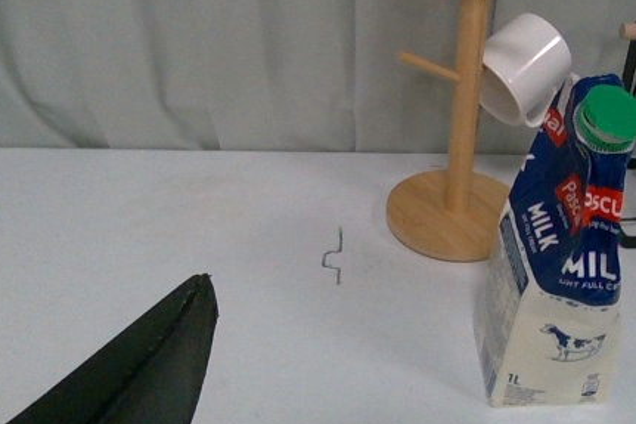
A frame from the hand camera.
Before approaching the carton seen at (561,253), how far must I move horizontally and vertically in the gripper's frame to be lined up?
2.9 in right, 4.5 in down.
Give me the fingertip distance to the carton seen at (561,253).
About 7.9 in.
